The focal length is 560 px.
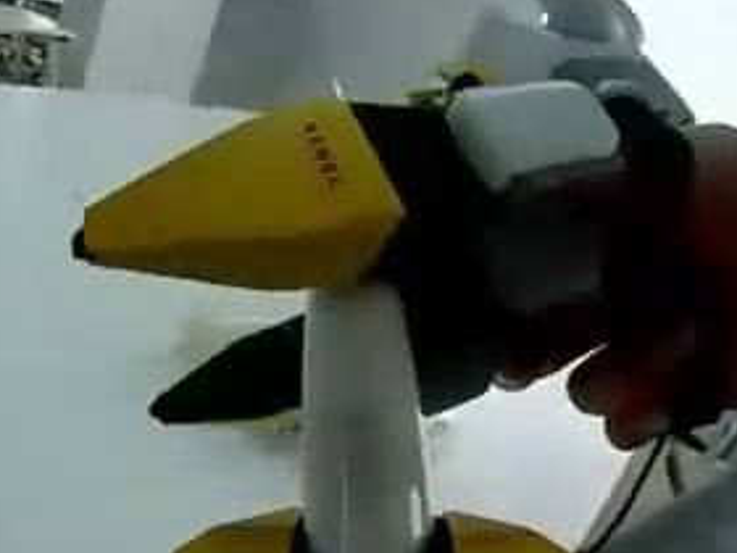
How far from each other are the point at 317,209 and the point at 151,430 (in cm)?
27.4

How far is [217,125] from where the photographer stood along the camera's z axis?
1132 mm

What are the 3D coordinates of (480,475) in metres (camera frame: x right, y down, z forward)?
(0.081, 0.145, 0.381)

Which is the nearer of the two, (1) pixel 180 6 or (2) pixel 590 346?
(2) pixel 590 346

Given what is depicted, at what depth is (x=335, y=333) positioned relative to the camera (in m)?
0.107

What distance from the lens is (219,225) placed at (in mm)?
82

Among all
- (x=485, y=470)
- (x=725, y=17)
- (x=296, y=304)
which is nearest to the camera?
(x=485, y=470)

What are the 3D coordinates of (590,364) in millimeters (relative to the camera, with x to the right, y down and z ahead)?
(70, 28, 163)

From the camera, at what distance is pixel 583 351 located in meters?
0.163

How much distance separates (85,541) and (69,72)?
287.3 centimetres

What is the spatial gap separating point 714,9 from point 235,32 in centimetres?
292.7

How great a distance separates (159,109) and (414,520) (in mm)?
1185

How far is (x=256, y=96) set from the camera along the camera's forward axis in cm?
339.8

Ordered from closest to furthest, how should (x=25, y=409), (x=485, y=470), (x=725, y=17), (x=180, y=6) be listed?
(x=25, y=409), (x=485, y=470), (x=725, y=17), (x=180, y=6)

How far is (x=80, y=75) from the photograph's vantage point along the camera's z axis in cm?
237.6

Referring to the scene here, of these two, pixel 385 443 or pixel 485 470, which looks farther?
pixel 485 470

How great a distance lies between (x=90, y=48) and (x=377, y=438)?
284.1 cm

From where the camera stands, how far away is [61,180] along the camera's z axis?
58.7 cm

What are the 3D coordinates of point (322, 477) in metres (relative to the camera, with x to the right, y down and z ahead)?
(-0.008, 0.037, 0.098)

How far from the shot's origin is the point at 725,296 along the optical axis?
0.137 m

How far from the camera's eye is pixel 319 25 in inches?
121.57

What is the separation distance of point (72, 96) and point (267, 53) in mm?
2583

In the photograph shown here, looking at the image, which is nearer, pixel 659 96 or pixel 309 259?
pixel 309 259
